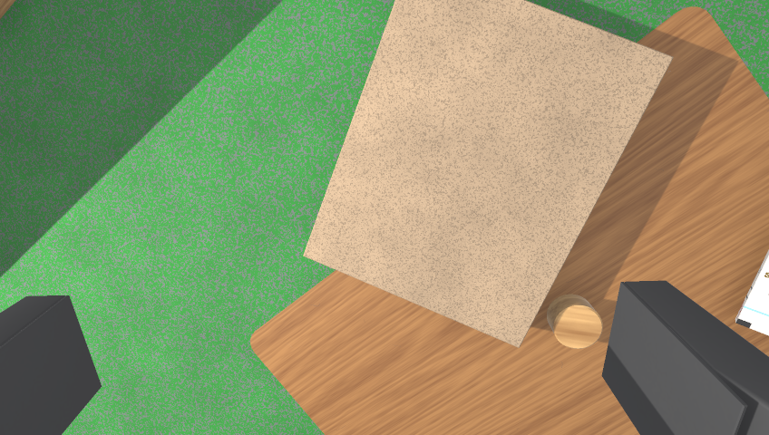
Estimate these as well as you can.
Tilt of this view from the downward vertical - 14°
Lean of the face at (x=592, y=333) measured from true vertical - 90°
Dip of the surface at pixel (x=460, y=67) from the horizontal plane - 0°
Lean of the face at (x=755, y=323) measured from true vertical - 59°
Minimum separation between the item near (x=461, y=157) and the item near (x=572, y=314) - 2.3 cm
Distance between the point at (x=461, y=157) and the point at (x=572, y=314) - 16.4 cm
